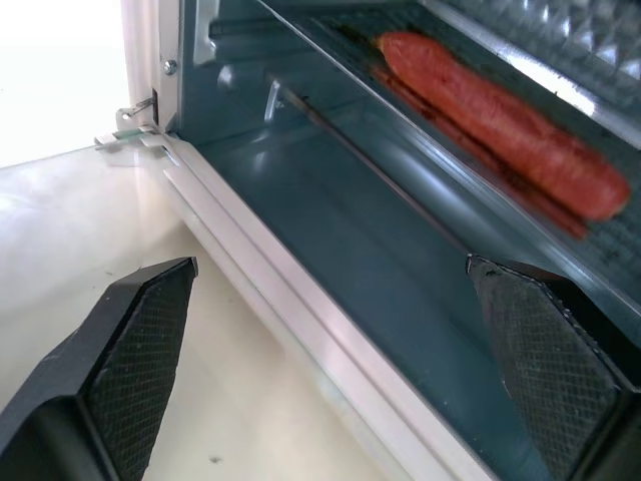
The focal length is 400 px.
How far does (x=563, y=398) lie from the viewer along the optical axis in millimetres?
65

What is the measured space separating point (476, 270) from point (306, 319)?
9.1cm

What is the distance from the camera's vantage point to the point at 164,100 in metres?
0.226

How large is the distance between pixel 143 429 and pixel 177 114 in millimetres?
202

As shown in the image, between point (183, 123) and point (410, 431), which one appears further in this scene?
point (183, 123)

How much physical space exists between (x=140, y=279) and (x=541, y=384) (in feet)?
0.257

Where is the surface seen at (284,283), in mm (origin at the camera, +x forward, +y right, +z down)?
(185, -14, 20)

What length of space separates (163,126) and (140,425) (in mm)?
202

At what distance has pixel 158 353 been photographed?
0.078 meters

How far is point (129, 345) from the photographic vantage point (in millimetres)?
66

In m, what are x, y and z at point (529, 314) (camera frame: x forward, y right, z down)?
(0.075, 0.041, 0.014)

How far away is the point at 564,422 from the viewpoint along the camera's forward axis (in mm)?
65

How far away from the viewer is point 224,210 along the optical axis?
0.688 ft

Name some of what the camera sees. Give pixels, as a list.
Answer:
- shallow silver metal tray (562,76)

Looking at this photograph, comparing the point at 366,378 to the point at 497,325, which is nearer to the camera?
the point at 497,325

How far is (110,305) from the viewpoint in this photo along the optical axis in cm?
7.1

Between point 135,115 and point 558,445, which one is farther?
point 135,115

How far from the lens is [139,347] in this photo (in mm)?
70
